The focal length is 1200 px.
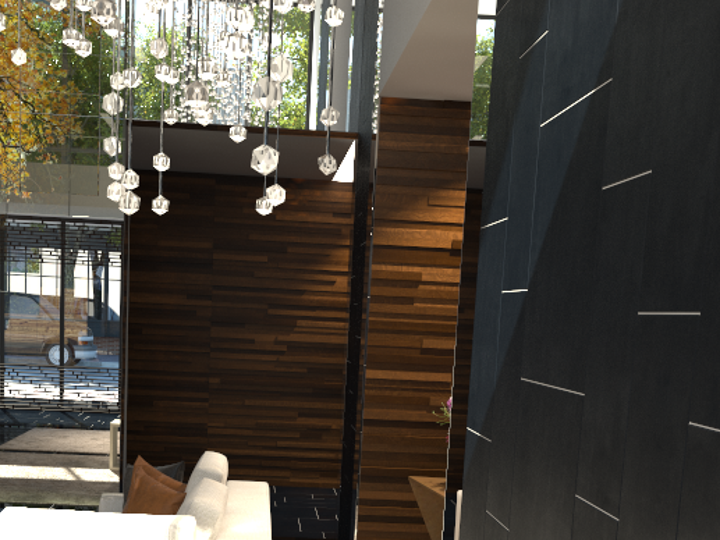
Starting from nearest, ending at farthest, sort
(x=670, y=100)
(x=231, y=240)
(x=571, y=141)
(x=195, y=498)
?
(x=670, y=100)
(x=571, y=141)
(x=195, y=498)
(x=231, y=240)

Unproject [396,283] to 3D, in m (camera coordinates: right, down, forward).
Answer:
(0.20, 0.08, 6.96)

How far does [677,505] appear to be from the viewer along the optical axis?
1692 millimetres

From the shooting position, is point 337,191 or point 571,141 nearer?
point 571,141

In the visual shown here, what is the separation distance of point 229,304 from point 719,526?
9.75 m

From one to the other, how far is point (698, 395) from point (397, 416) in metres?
5.30

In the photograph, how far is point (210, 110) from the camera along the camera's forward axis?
8.52 feet

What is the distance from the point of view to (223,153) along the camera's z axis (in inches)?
384

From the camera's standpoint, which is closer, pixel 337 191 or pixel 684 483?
pixel 684 483

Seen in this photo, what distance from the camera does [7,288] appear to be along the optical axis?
8.12m

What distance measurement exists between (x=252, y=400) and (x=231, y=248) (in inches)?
54.4

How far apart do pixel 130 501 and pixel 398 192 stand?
93.1 inches

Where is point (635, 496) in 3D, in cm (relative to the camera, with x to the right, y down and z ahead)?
(44, 35, 188)

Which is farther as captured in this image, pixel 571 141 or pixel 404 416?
pixel 404 416

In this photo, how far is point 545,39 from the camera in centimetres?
283

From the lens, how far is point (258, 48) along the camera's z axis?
8317mm

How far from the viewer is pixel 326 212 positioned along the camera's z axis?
1125 centimetres

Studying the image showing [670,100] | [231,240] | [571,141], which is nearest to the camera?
[670,100]

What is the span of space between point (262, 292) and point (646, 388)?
9395mm

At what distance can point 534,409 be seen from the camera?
263 centimetres

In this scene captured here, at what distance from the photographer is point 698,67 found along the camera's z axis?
1811 mm

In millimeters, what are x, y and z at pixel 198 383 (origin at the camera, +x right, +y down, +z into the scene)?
(-1490, 1033, 11095)

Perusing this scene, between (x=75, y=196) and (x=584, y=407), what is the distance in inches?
253
